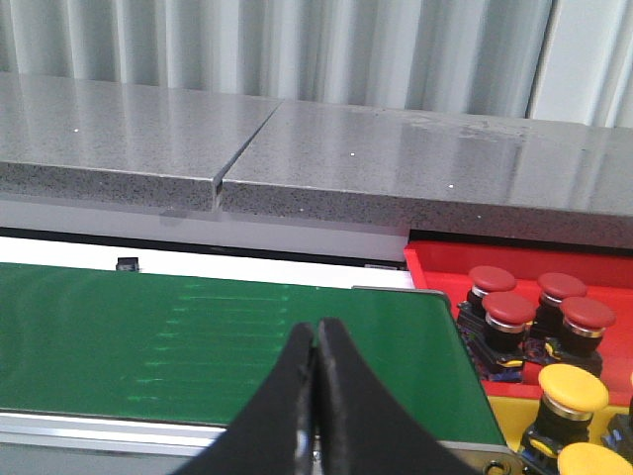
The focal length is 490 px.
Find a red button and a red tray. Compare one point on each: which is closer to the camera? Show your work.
Red button: pixel (510, 309), depth: about 36.1 cm
Red tray: pixel (440, 266), depth: about 56.4 cm
Comparison: 36.1 < 56.4
Answer: red button
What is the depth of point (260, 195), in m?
0.534
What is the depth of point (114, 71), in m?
1.026
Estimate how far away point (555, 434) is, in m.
0.294
